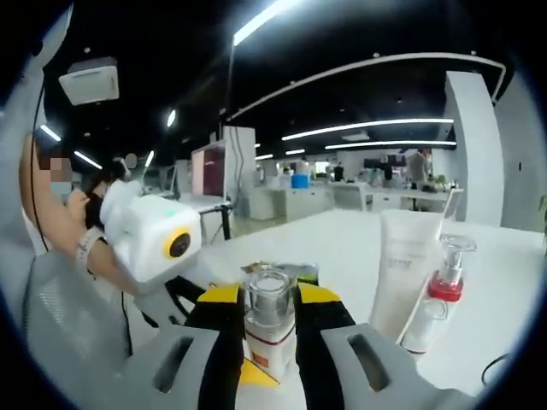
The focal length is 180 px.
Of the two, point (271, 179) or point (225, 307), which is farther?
point (271, 179)

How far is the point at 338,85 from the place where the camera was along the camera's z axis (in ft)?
8.78

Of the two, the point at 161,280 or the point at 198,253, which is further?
the point at 198,253

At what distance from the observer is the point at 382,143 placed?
425.7 cm

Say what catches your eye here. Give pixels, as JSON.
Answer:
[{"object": "red collar", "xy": [438, 290]}]

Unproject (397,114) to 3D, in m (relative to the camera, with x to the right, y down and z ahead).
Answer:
(2.998, -2.176, 3.105)

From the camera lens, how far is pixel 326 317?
0.07 metres

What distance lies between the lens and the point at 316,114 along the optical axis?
13.187 ft

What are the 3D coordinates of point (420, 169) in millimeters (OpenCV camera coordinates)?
(3301, -800, 2928)

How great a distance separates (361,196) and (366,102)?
2698 mm

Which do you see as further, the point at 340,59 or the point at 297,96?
the point at 297,96

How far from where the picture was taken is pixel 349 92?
2.82 metres

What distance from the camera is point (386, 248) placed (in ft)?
0.44

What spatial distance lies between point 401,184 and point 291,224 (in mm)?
3652

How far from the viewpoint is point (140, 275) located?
97mm

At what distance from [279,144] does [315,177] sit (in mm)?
1428

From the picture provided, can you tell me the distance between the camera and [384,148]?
4191 mm

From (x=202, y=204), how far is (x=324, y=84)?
3323mm
